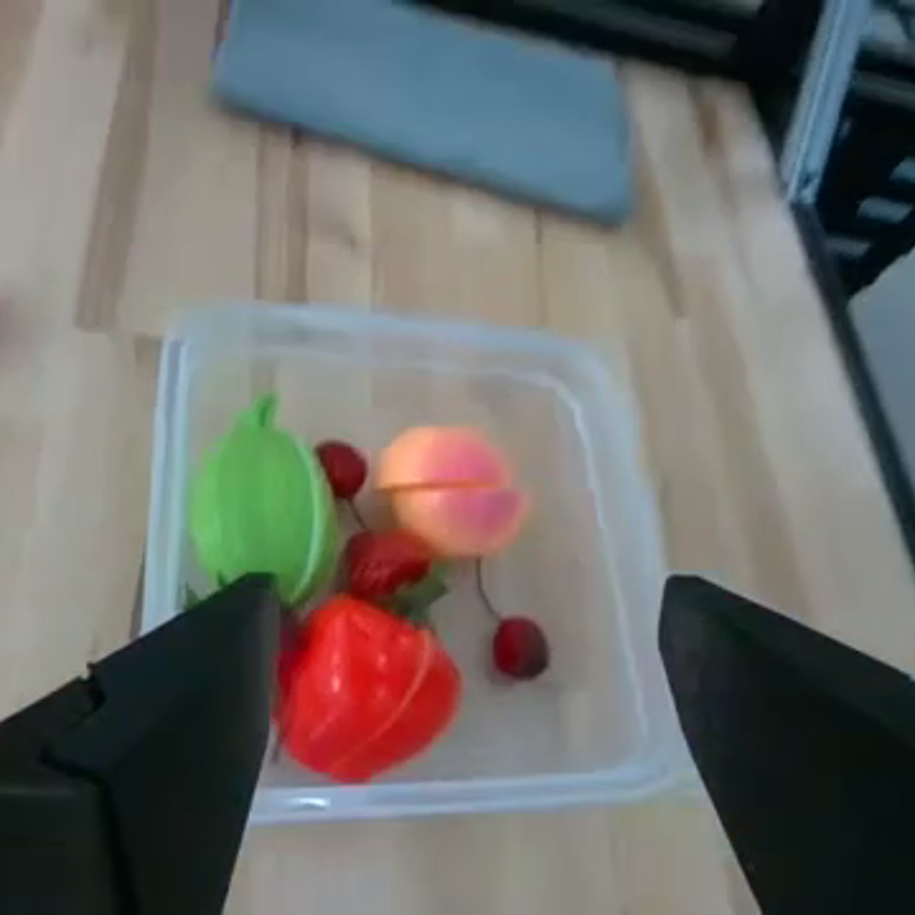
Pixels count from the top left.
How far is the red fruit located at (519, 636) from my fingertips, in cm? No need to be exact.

21

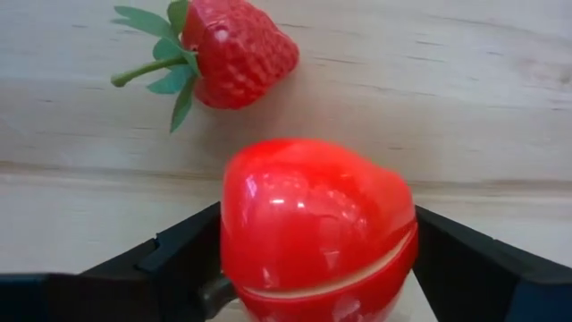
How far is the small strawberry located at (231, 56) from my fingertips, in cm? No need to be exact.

6

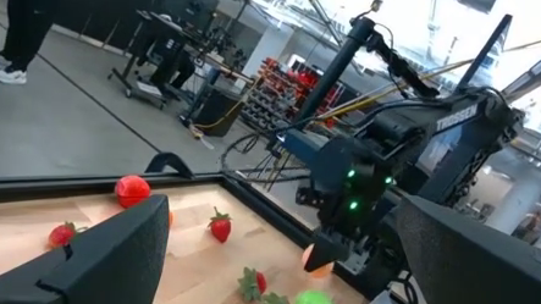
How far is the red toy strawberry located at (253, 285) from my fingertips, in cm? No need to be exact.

42

